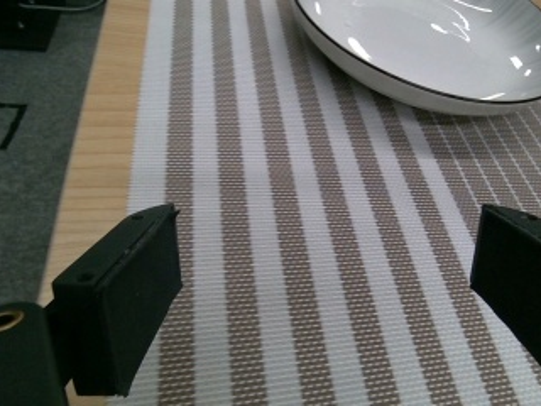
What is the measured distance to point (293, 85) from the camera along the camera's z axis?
0.682 ft

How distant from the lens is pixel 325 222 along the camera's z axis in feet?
0.524

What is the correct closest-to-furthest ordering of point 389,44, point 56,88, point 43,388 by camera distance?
point 43,388, point 389,44, point 56,88

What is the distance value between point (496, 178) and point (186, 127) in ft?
0.533

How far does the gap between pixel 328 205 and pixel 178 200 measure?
6.5 cm

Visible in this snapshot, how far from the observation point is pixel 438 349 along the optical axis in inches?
5.26

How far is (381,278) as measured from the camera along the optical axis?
0.147m

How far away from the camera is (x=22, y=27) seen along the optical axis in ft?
3.948

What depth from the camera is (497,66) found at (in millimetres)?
236

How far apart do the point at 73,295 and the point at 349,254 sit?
0.111m

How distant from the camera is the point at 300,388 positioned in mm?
122

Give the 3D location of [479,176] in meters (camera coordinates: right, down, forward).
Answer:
(0.110, -0.014, 0.187)

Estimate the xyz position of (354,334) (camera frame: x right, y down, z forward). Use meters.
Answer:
(0.031, 0.049, 0.134)

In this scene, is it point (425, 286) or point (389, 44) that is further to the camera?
point (389, 44)

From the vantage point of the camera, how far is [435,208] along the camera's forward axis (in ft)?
0.561

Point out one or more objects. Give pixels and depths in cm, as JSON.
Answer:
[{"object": "striped placemat", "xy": [316, 235], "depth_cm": 15.5}]

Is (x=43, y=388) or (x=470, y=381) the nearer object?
(x=43, y=388)

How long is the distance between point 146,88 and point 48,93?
107.7 cm
